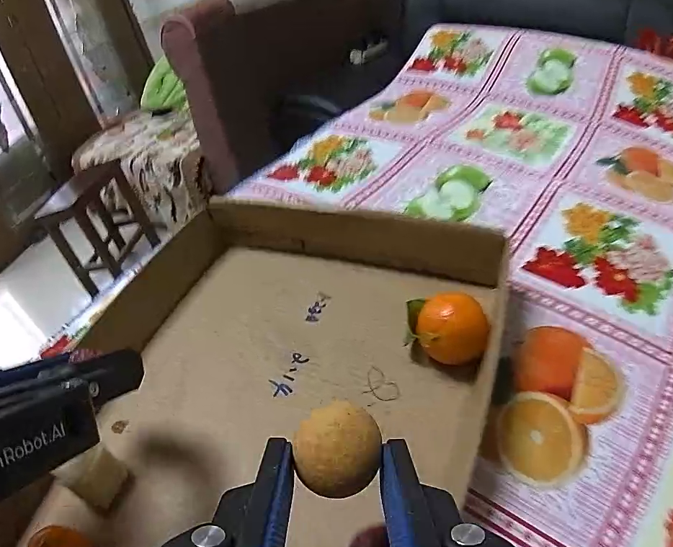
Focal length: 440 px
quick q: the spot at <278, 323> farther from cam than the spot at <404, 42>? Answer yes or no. no
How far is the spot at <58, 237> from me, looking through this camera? 62 inches
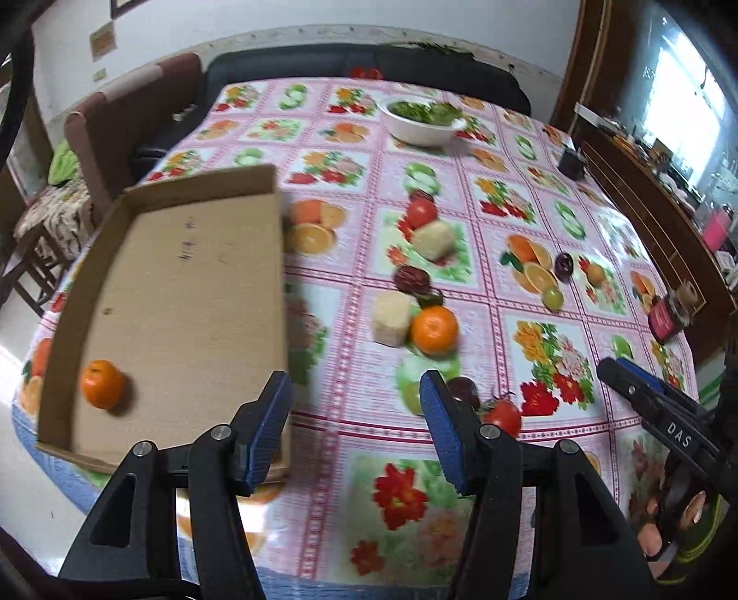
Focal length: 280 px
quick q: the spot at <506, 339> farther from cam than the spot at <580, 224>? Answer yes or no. no
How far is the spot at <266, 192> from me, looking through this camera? 12 inches
